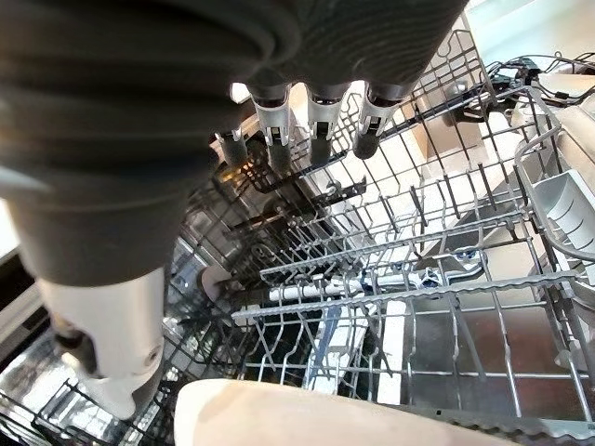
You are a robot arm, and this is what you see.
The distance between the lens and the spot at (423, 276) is 0.287 meters.
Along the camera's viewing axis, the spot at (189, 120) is 0.054 meters out.
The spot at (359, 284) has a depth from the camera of 0.330 meters.
